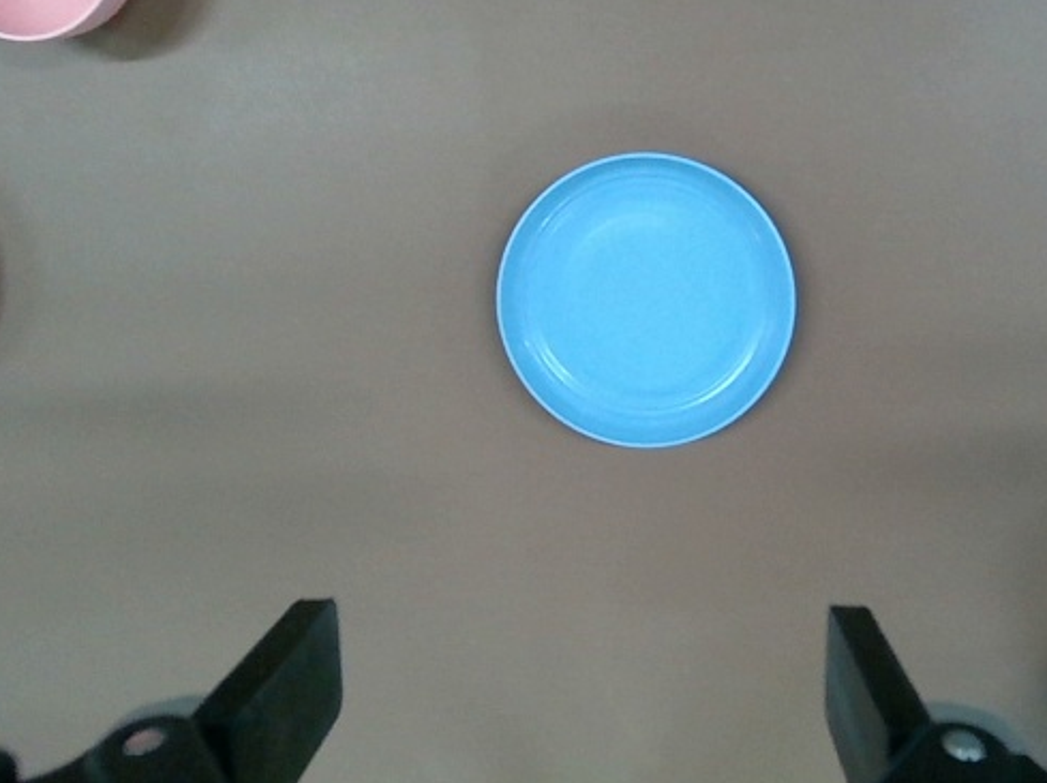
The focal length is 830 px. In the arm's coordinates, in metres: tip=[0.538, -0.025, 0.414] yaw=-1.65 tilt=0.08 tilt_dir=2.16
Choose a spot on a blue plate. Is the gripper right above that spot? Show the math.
Blue plate: pixel (647, 298)
Where the gripper would land: (661, 311)
Gap right in the image ≈ -0.010 m
Gap up in the image ≈ 0.009 m
Image right, in the arm's axes = (cos(yaw), sin(yaw)) = (cos(-1.65), sin(-1.65)) = (-0.079, -0.997)
Image up, in the arm's axes = (-sin(yaw), cos(yaw)) = (0.997, -0.079)
Move = gap right · image right + gap up · image up = -0.010 · (-0.079, -0.997) + 0.009 · (0.997, -0.079) = (0.010, 0.009) m
Goal = tip + move = (0.538, -0.025) + (0.010, 0.009) = (0.548, -0.016) m
Length of the move = √(0.010² + 0.009²) = 0.013 m
Lined up (within 0.02 m)? 0.013 < 0.02, so yes
